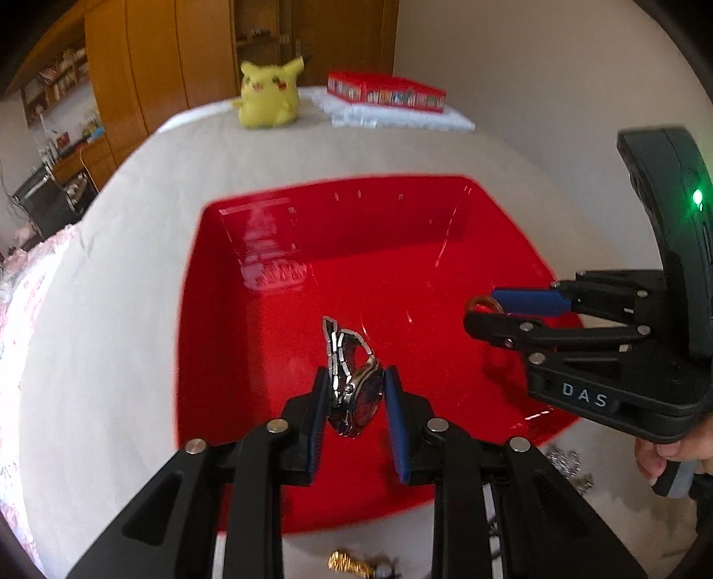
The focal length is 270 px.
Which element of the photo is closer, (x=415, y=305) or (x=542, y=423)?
(x=542, y=423)

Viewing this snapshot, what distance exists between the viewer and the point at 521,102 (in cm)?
83.8

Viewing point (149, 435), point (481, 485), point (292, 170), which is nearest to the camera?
point (481, 485)

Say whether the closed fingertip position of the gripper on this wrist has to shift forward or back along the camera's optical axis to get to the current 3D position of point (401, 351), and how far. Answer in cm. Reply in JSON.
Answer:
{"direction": "forward", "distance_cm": 6.9}

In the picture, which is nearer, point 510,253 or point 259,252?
point 510,253

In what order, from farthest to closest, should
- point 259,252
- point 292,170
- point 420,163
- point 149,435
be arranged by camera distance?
point 420,163 > point 292,170 > point 259,252 > point 149,435

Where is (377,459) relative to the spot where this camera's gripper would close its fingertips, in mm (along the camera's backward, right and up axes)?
(-23, 13, -65)

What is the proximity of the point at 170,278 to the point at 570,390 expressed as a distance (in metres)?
0.31

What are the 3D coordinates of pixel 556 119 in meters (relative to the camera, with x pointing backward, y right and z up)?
(-0.700, 0.820, 0.757)

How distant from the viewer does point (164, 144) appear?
1.529ft

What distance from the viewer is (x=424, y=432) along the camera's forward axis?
74 millimetres

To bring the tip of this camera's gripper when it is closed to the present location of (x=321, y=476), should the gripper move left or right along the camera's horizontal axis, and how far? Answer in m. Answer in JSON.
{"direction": "left", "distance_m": 0.022}

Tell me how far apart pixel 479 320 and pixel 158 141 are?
810 mm

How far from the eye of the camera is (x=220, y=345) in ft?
0.57

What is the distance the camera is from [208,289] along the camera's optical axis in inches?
6.89

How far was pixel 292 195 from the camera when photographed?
0.687 feet

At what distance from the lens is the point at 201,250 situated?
173mm

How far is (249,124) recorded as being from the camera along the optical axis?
0.45m

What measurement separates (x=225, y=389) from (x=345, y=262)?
0.15m

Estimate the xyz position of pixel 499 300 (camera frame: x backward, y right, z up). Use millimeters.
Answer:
(-166, 95, 2)

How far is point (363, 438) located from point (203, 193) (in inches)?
13.93

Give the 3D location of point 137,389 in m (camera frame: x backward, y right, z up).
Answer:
(-0.161, -0.178, -0.070)

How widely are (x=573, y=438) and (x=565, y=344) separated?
144 mm

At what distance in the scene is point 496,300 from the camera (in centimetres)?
16.5

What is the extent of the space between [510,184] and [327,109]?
1.415 feet

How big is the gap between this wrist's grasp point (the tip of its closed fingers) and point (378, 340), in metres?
0.07

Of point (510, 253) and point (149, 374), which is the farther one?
point (510, 253)
